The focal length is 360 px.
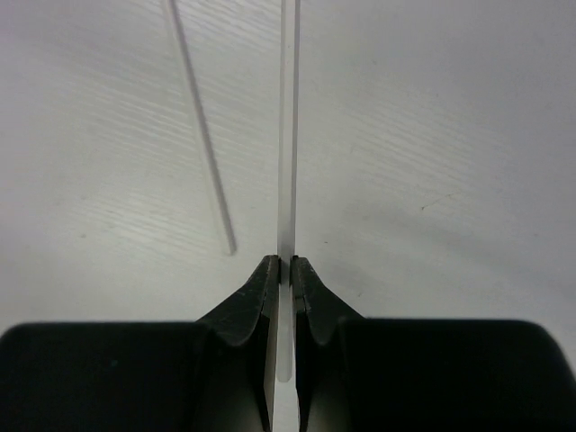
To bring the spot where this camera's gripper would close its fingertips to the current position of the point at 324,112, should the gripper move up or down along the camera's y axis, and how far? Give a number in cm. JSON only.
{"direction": "up", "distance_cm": 7.9}

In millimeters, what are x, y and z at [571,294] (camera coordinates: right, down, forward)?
(189, 53, 231)

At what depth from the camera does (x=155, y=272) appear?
0.756ft

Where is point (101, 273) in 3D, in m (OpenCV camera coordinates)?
(-0.120, 0.038, 0.231)

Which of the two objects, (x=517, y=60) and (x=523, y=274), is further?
(x=523, y=274)

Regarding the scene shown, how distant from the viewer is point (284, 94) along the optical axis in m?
0.200

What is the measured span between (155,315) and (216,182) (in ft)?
0.336

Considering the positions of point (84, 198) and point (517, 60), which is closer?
point (517, 60)

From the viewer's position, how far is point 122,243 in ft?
0.739

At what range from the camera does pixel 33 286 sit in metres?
0.234

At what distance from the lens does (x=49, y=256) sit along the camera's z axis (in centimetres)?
22.8

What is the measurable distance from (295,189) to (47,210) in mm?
156

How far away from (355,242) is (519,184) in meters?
0.104

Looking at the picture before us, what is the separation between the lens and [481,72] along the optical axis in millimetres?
196

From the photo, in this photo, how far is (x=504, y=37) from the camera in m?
0.191

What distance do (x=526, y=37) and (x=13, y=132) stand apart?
0.297 metres

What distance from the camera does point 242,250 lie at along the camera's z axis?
8.88 inches

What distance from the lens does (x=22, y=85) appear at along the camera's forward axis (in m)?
0.201

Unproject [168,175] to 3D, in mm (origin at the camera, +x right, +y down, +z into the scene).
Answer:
(-70, -24, 213)

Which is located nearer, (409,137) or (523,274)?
(409,137)

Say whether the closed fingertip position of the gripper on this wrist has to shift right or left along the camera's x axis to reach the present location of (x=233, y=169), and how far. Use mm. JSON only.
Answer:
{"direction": "left", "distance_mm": 31}

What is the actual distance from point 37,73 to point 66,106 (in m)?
0.023

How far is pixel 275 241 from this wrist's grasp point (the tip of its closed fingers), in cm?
7.6

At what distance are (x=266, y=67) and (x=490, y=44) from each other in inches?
4.87

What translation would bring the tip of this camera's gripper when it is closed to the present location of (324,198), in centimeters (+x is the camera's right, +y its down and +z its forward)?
(2.4, -3.1, 6.7)
